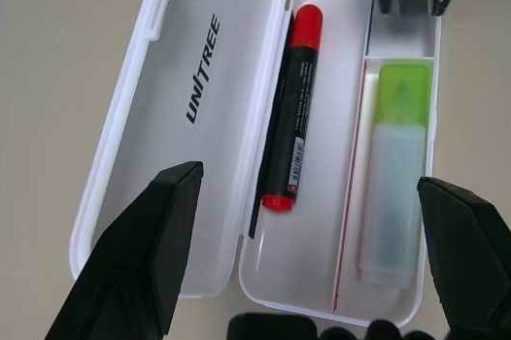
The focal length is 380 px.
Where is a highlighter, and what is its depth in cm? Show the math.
Location: (395, 168)
Edges: (385, 285), (405, 58)
Size in pixels = sqrt((405 - 385)^2 + (285 - 58)^2) = 228 px
Real size ≈ 11.9 cm
Depth = focal length * real size / size in pixels = 380 * 11.9 / 228 = 19.8 cm
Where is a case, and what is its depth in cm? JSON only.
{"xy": [266, 276], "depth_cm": 19.5}
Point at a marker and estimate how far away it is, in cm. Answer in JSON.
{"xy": [295, 109], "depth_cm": 20.8}
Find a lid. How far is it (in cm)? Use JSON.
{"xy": [185, 100], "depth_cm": 16.6}
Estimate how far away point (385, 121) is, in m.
0.20
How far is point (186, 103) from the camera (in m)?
0.17
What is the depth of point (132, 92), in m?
0.14
